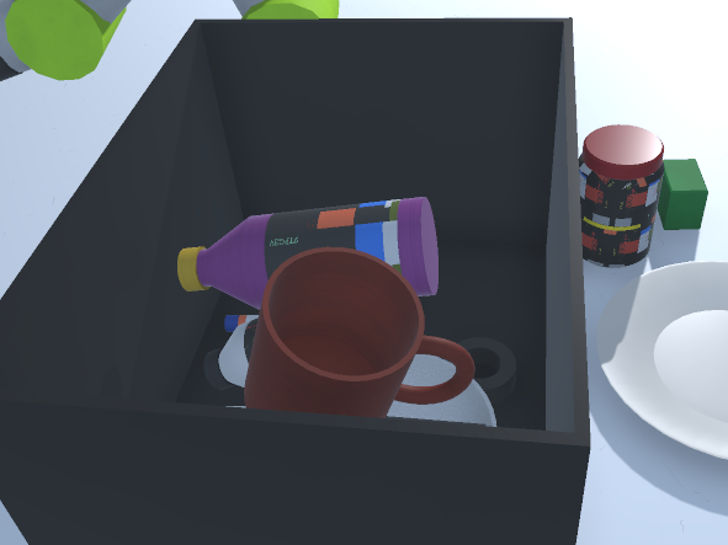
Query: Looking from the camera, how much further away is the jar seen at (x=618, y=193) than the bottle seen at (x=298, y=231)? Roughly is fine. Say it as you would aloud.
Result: one hundred fifty-three millimetres
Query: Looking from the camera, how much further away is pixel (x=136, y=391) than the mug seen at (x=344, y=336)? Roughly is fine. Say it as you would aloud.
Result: one hundred one millimetres
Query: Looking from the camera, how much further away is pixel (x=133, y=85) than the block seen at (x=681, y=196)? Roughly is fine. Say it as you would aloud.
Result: three hundred twenty-six millimetres
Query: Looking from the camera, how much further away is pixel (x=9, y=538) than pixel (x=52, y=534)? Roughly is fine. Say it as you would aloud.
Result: one hundred twenty-one millimetres
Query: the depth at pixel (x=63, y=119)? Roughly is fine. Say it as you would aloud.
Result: one thousand thirty-three millimetres
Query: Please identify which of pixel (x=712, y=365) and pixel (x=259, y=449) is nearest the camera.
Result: pixel (x=259, y=449)
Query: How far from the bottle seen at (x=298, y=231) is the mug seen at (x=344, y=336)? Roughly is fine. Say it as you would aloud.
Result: eighty millimetres
